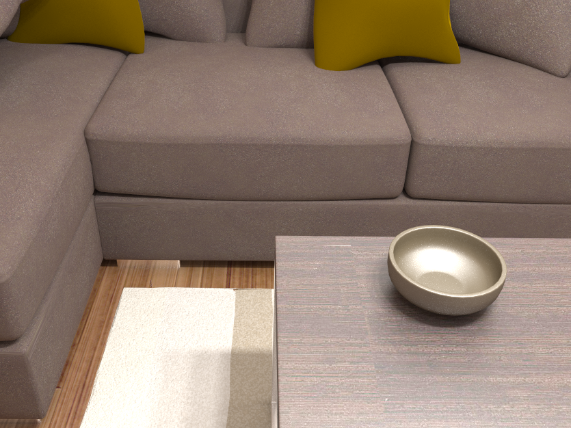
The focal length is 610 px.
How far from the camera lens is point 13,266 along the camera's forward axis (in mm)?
1312

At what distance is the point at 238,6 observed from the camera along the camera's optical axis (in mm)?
2557

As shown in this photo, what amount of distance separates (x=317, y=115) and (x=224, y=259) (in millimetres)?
587

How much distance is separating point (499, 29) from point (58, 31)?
165 cm

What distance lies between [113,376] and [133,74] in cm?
104

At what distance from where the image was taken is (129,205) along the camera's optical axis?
1935 mm

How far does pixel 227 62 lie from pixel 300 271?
3.85 feet

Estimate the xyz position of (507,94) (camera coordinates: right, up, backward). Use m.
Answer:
(0.73, 0.40, -2.02)

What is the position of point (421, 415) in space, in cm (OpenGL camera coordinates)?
(21, -32, -97)

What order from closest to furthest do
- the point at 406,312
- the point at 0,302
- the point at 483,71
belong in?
the point at 406,312
the point at 0,302
the point at 483,71

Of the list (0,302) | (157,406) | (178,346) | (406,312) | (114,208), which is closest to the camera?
(406,312)

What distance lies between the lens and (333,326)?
1.12 metres

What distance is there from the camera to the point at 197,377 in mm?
1718

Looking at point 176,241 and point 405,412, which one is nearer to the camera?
point 405,412

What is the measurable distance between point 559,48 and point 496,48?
232mm

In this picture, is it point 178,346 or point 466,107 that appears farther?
point 466,107

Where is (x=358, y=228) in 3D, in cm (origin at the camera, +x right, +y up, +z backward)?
(24, -5, -201)

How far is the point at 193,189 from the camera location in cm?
190

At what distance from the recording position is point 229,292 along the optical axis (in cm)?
202

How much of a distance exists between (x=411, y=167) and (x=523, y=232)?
465 mm

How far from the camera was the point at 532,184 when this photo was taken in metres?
1.92

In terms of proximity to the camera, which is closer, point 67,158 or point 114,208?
point 67,158

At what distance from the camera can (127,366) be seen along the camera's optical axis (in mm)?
1747
